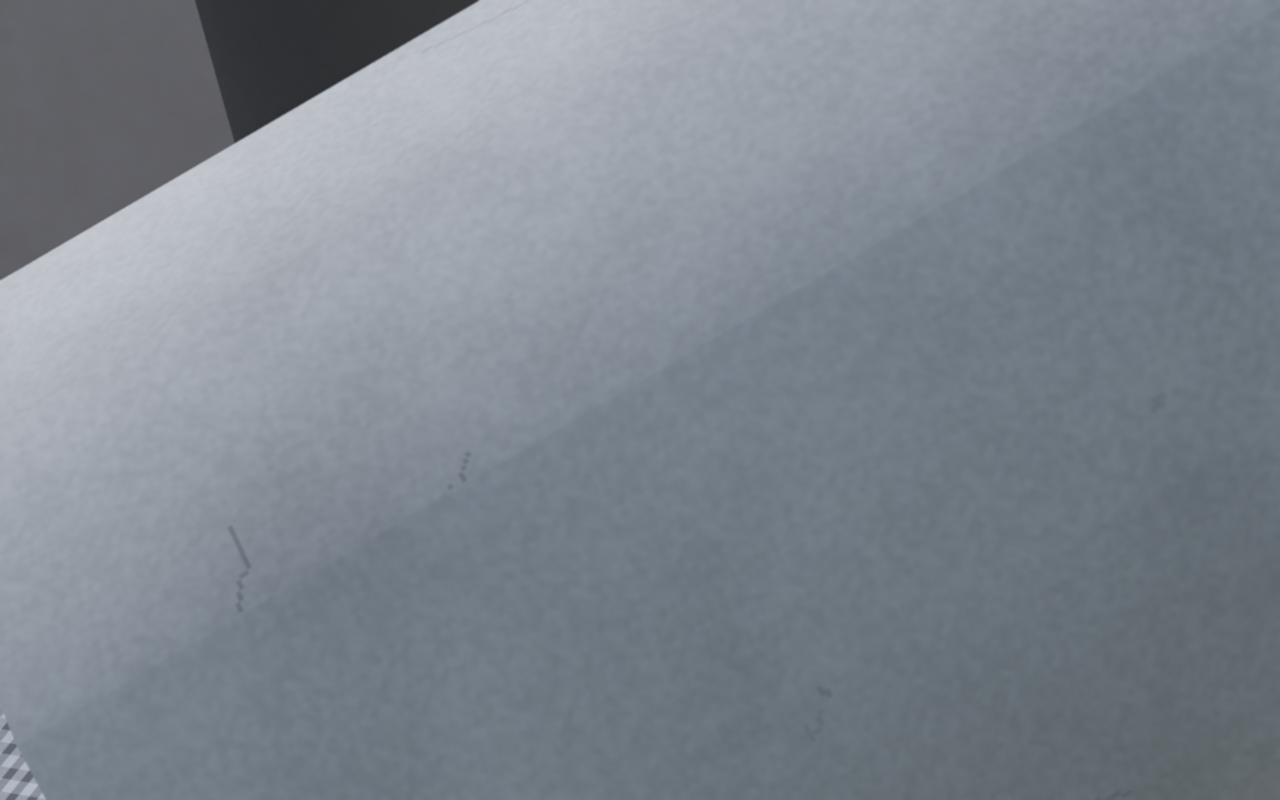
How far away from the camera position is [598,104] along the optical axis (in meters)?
0.213

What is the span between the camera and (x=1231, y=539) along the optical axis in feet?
0.655

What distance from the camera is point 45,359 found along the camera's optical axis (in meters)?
0.220

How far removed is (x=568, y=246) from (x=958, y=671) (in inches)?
1.55

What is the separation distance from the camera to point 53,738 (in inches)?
7.90

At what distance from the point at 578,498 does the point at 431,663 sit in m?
0.015

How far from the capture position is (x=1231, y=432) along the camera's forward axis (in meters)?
0.198

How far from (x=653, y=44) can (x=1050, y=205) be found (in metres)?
0.032

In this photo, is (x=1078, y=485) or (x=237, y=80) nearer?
(x=1078, y=485)

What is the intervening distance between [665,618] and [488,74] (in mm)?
47

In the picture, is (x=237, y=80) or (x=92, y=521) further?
(x=237, y=80)

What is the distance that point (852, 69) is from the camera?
208mm

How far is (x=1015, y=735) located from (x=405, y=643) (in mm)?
41

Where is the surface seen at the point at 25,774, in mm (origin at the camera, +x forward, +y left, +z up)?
(1041, 211, -128)

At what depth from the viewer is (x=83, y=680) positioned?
0.662ft

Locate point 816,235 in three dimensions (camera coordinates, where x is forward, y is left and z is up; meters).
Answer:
(0.203, -0.012, 0.011)

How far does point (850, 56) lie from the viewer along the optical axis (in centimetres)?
20.9

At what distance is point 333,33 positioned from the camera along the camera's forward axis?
0.844 ft

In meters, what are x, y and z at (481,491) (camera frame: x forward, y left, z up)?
(0.201, 0.010, -0.006)

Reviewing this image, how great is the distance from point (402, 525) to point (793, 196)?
3.4 cm
